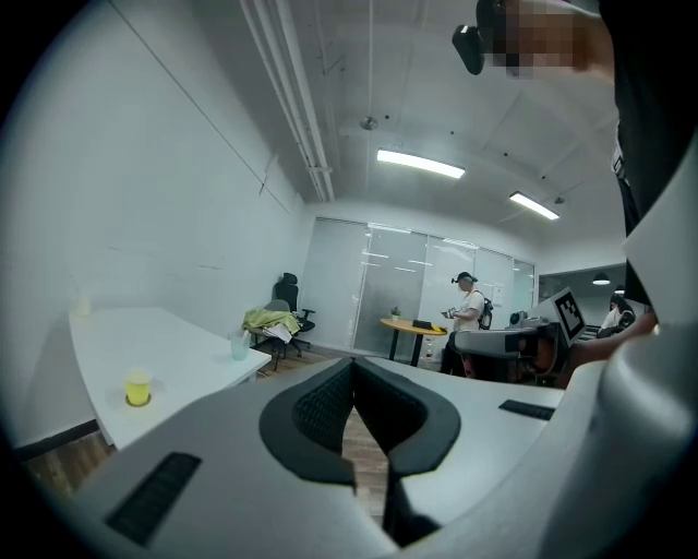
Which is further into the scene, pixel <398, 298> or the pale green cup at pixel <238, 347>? pixel <398, 298>
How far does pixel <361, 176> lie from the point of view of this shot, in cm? 297 cm
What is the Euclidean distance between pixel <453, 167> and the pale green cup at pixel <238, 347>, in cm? 262 cm
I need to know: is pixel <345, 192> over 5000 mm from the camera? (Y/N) N
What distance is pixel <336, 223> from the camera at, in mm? 2926 mm
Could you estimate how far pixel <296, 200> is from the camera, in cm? 256 cm
